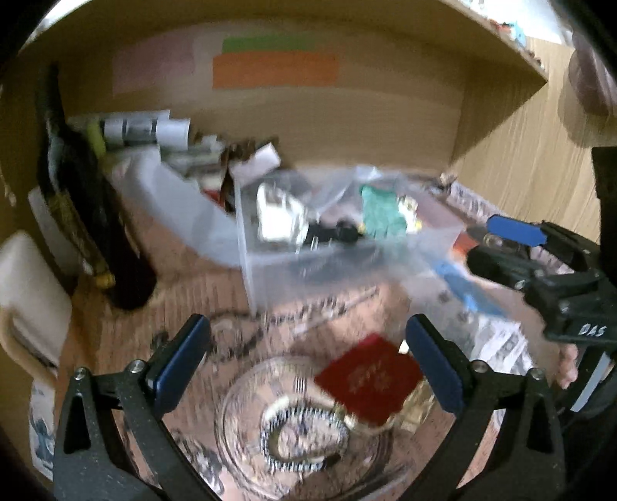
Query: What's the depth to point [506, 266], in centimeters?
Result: 9.6 cm
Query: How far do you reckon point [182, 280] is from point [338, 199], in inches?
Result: 11.0 in
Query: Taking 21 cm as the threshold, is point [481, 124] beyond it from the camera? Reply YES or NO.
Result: YES
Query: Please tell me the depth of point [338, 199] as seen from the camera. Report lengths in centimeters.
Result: 40.2 cm
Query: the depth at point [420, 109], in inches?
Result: 15.5 in
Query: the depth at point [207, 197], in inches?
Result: 11.6 in
